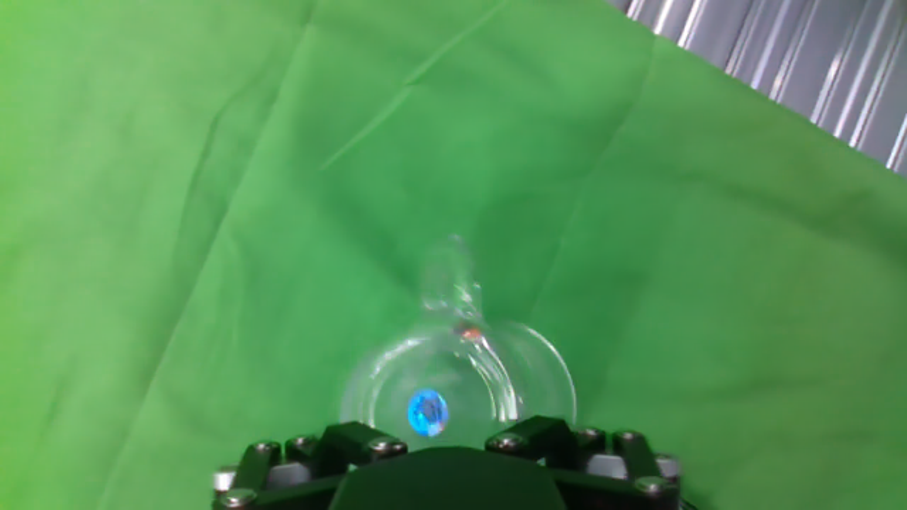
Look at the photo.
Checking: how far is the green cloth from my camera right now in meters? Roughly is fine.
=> 0.31
